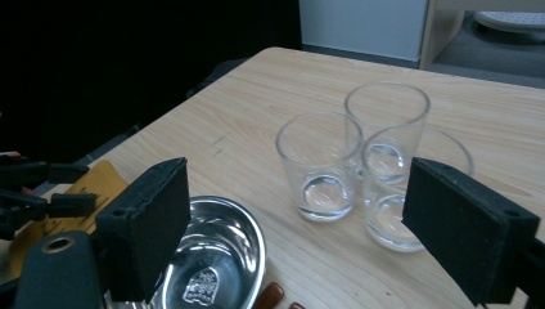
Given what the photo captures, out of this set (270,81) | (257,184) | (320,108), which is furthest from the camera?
(270,81)

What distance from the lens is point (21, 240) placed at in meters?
0.313

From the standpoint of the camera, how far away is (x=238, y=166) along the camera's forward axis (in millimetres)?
355

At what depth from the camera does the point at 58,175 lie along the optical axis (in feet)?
1.097

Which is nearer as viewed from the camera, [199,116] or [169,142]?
[169,142]

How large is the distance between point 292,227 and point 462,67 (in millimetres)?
1574

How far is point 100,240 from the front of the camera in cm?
6.2

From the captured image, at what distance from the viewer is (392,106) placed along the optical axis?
0.914 ft

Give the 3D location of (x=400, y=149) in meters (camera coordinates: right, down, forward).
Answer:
(0.112, -0.004, 0.243)

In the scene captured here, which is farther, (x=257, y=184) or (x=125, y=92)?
(x=125, y=92)

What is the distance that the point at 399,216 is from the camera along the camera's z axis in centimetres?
21.0

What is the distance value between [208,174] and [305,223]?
144mm

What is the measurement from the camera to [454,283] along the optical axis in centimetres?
21.3

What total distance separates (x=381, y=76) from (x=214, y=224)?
34.6cm

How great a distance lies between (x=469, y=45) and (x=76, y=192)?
193.1 centimetres

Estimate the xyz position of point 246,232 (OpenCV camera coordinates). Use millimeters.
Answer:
(-22, 67, 240)

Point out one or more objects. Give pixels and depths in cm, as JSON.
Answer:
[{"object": "steel bowl", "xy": [212, 256], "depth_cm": 26.2}]

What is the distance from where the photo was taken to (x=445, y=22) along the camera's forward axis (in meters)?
1.448
